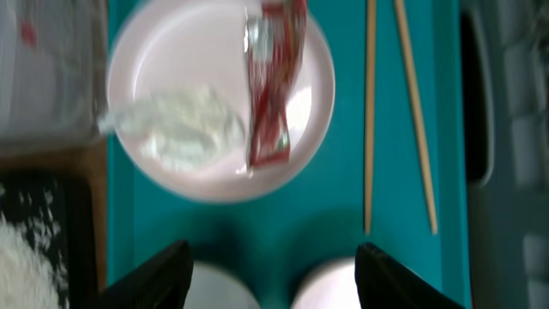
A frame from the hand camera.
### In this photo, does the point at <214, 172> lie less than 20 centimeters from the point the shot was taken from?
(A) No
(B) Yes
A

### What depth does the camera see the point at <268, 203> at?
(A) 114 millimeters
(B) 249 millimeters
B

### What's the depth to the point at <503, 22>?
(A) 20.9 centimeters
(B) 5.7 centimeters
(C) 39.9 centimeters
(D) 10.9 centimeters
A

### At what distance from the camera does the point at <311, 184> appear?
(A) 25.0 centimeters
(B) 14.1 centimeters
A

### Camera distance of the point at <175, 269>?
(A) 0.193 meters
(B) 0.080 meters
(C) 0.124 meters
B

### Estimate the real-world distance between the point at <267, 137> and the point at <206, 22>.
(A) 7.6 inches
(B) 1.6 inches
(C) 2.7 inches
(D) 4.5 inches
D

